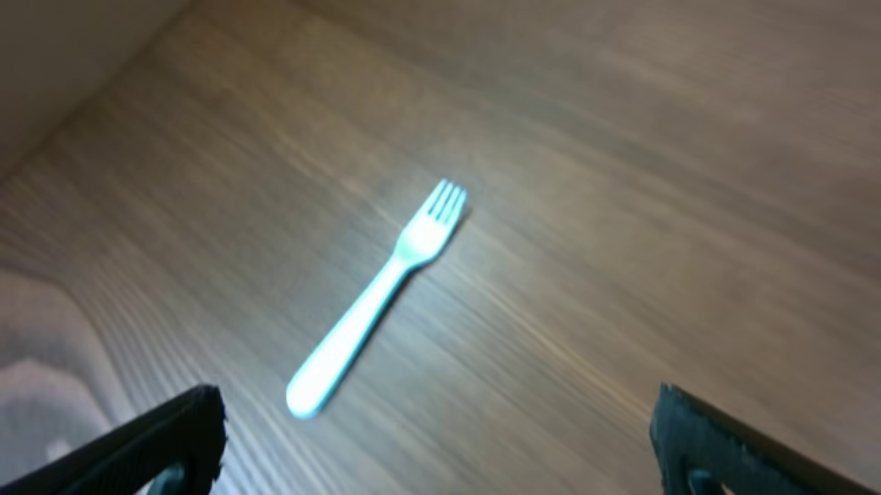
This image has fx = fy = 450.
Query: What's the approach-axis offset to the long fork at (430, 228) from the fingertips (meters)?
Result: Close to 0.18m.
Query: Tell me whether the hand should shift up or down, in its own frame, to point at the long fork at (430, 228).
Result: Shift down.
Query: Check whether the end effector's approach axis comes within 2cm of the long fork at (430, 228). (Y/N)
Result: N.
